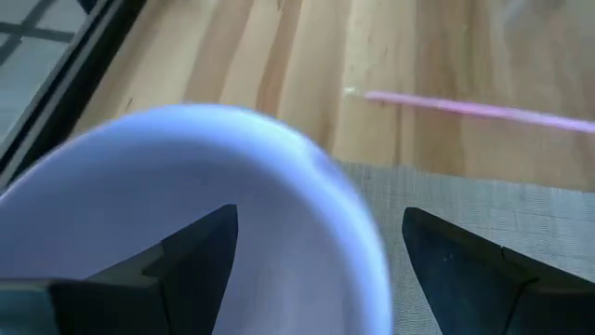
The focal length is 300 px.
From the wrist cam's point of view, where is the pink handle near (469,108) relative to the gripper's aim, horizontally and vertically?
11.5cm to the right and 2.3cm up should do it.
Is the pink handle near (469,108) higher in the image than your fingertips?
Yes.
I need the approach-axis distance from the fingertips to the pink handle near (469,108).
12.6cm more.
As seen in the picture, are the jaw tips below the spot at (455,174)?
Yes.
